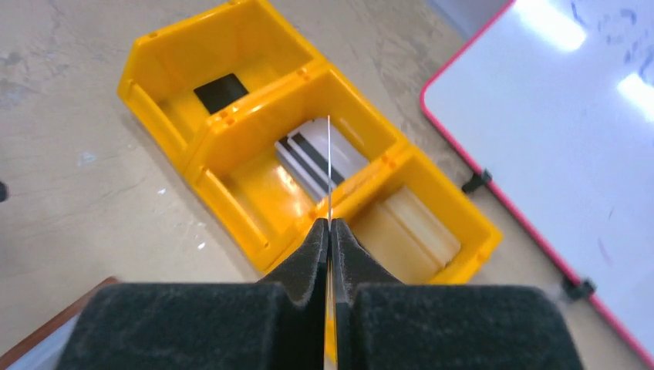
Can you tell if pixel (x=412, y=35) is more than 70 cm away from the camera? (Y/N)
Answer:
N.
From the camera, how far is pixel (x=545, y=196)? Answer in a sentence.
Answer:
The distance from the camera to pixel (x=545, y=196) is 35.9 cm.
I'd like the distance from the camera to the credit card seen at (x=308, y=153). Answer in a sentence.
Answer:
The credit card seen at (x=308, y=153) is at a depth of 36.4 cm.
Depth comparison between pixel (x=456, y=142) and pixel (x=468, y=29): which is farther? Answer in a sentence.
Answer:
Given pixel (x=456, y=142) and pixel (x=468, y=29), the farther one from the lens is pixel (x=468, y=29).
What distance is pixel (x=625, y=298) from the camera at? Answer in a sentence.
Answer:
The picture puts pixel (x=625, y=298) at a depth of 33.3 cm.
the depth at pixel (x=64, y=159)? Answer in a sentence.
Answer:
Pixel (x=64, y=159) is at a depth of 33.2 cm.
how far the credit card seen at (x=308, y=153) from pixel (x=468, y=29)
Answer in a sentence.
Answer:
The distance of the credit card seen at (x=308, y=153) from pixel (x=468, y=29) is about 36.0 cm.
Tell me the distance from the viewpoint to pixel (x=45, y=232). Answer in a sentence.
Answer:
The distance between the lens and pixel (x=45, y=232) is 30.3 cm.
